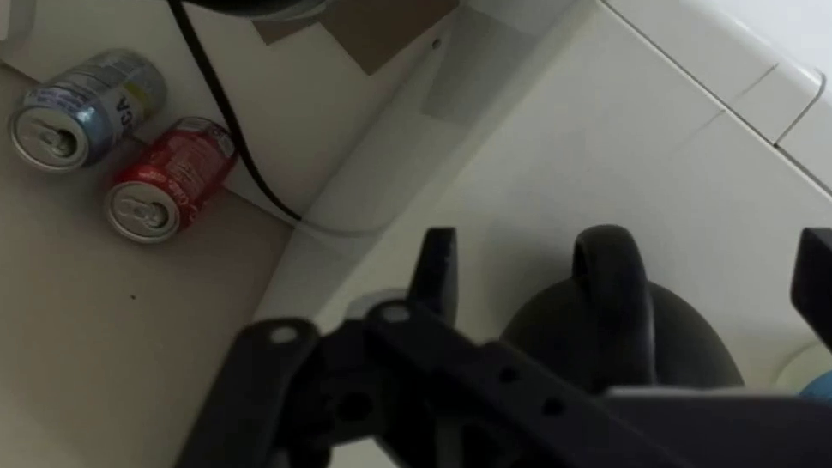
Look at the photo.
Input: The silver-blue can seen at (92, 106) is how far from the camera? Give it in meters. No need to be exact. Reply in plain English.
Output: Looking through the camera, the silver-blue can seen at (92, 106) is about 0.46 m away.
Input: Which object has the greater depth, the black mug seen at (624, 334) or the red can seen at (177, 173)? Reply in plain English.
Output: Checking the black mug seen at (624, 334) against the red can seen at (177, 173), the farther from the camera turns out to be the red can.
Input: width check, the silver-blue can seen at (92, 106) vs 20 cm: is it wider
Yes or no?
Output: No
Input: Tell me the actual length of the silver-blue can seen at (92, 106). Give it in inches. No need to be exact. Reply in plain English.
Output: The estimate for the length of the silver-blue can seen at (92, 106) is 5 in.
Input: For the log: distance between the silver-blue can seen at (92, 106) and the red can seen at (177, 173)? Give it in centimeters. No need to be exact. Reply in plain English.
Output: The segment joining the silver-blue can seen at (92, 106) and the red can seen at (177, 173) has a length of 7 cm.
